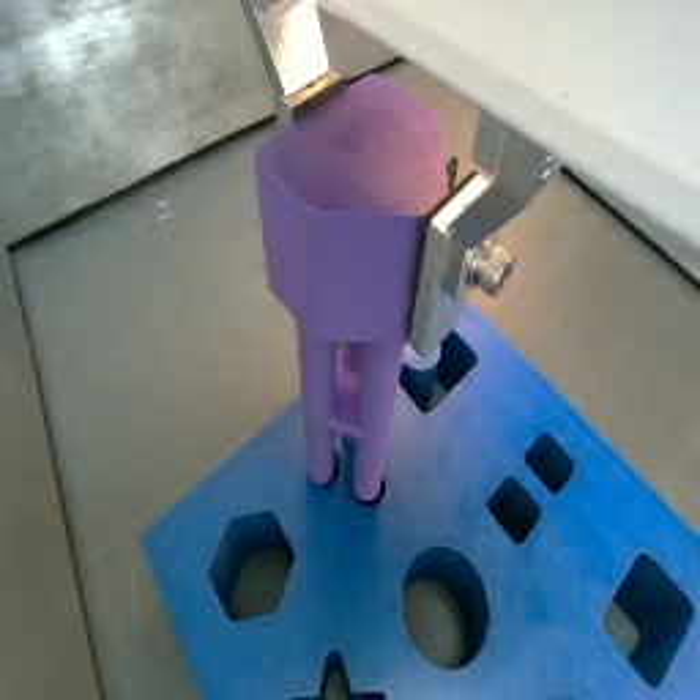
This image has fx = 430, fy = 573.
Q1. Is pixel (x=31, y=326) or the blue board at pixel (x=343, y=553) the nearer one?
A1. blue board at pixel (x=343, y=553)

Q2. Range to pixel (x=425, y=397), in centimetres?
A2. 29.4

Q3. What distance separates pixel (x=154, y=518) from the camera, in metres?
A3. 0.279

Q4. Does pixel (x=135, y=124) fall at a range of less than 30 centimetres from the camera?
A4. nope

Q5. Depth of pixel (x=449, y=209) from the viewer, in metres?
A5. 0.121

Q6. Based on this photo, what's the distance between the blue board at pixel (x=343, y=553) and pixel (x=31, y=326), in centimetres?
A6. 30.4

